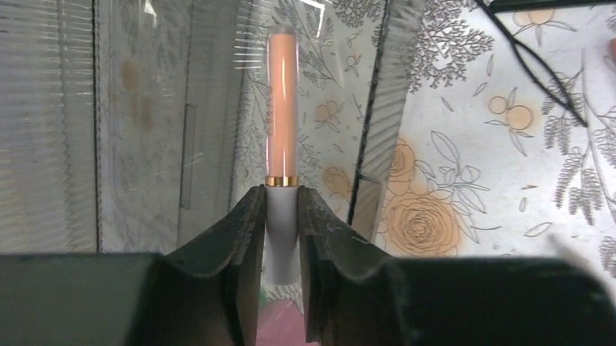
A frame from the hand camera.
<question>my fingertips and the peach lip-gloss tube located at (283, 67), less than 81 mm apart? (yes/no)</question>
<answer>Yes</answer>
